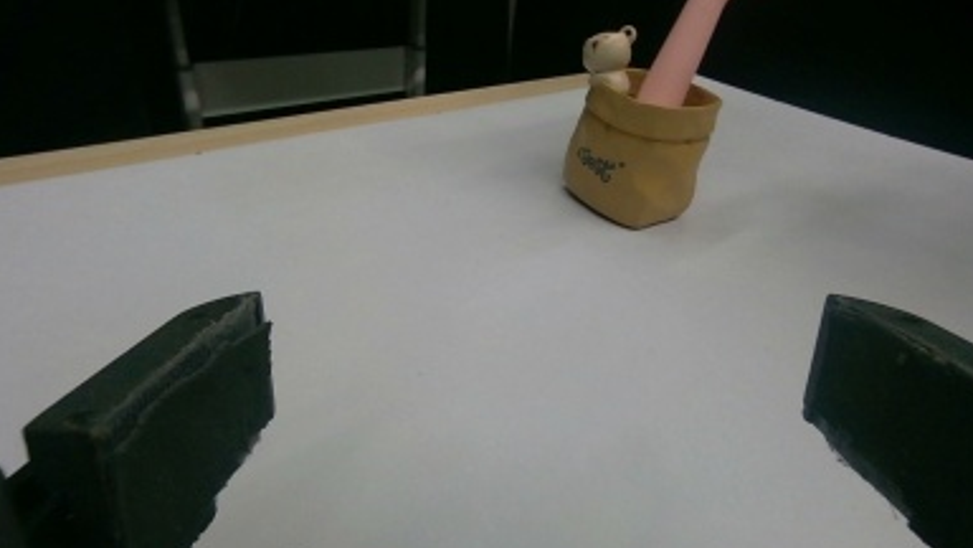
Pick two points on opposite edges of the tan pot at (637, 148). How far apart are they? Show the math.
Actual span ≈ 7.4 cm
Opposite edges: (575, 131), (695, 166)
Span in the image = sqrt((695 - 575)^2 + (166 - 131)^2) = 125 px
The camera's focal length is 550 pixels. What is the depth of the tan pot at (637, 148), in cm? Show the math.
Depth = focal length * actual span / span in the image = 550 * 7.4 / 125 = 32.6 cm
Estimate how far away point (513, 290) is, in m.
0.28
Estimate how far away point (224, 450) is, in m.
0.07
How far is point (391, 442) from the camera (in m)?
0.20
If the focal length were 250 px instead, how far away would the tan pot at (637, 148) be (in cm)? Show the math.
Depth = focal length * actual span / span in the image = 250 * 7.4 / 125 = 14.8 cm
